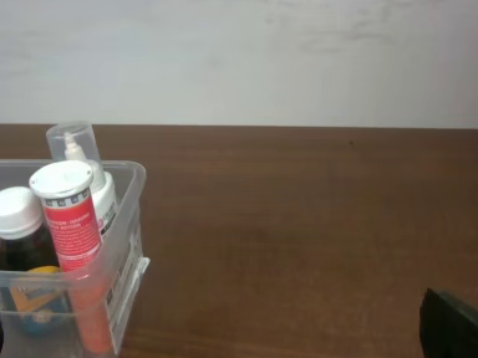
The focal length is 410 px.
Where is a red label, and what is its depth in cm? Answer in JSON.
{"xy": [71, 220], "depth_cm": 22.7}
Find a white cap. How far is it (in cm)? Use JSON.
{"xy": [14, 210], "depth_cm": 25.1}
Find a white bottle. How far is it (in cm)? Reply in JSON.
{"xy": [102, 187], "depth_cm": 28.8}
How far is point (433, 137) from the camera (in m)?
0.566
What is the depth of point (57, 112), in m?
0.665
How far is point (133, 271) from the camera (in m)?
0.326
